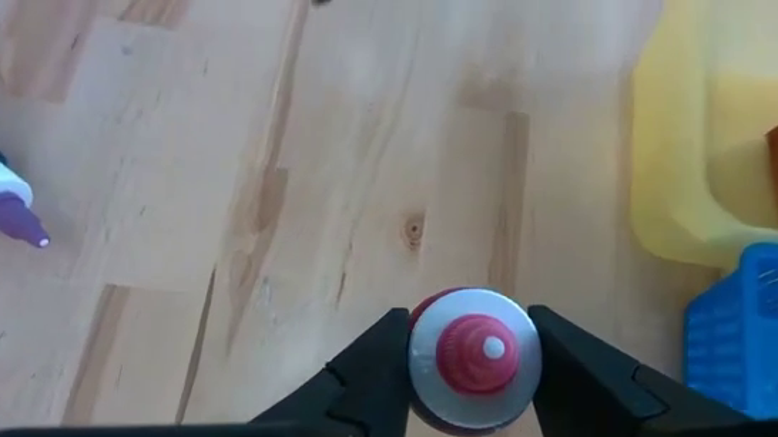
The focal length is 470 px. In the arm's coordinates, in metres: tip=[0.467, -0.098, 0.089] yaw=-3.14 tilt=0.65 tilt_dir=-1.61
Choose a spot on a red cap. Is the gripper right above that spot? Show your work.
Red cap: at (479, 343)
Where the gripper would land: (480, 332)
Error right in the image ≈ -0.003 m
Error up in the image ≈ -0.005 m
Image right, in the arm's axes = (cos(yaw), sin(yaw)) = (cos(-3.14), sin(-3.14)) = (-1.000, -0.002)
Image up, in the arm's axes = (-sin(yaw), cos(yaw)) = (0.002, -1.000)
Move = error right × image right + error up × image up = -0.003 × (-1.000, -0.002) + (-0.005) × (0.002, -1.000) = (0.003, 0.005) m
Goal = tip + move = (0.467, -0.098) + (0.003, 0.005) = (0.470, -0.093) m
Distance to move = √(0.003² + 0.005²) = 0.006 m
Lined up (within 0.02 m)? 0.006 < 0.02, so yes
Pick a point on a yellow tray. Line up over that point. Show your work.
Yellow tray: at (744, 57)
Where the gripper would land: (480, 332)
Error right in the image ≈ 0.156 m
Error up in the image ≈ 0.157 m
Image right, in the arm's axes = (cos(yaw), sin(yaw)) = (cos(-3.14), sin(-3.14)) = (-1.000, -0.002)
Image up, in the arm's axes = (-sin(yaw), cos(yaw)) = (0.002, -1.000)
Move = error right × image right + error up × image up = 0.156 × (-1.000, -0.002) + 0.157 × (0.002, -1.000) = (-0.156, -0.157) m
Goal = tip + move = (0.467, -0.098) + (-0.156, -0.157) = (0.311, -0.255) m
Distance to move = √((-0.156)² + (-0.157)²) = 0.221 m
Already lined up (within 0.02 m)? 0.221 ≥ 0.02, so no
